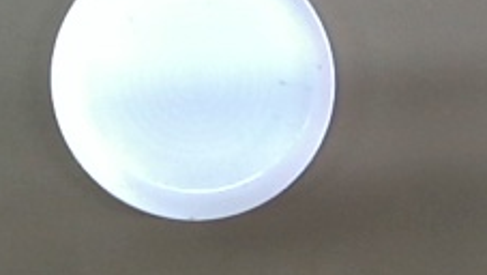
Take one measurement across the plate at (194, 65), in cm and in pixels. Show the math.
True size ≈ 18.5 cm
Edges: (52, 81), (333, 81)
Size in pixels = 333 - 52 = 281 px
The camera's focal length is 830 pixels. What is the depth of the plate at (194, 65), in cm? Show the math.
Depth = focal length × true size / size in pixels = 830 × 18.5 / 281 = 54.6 cm
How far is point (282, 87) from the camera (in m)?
0.558
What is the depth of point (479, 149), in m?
0.572
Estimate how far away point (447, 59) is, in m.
0.561
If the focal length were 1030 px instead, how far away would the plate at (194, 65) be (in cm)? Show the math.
Depth = focal length × true size / size in pixels = 1030 × 18.5 / 281 = 67.8 cm
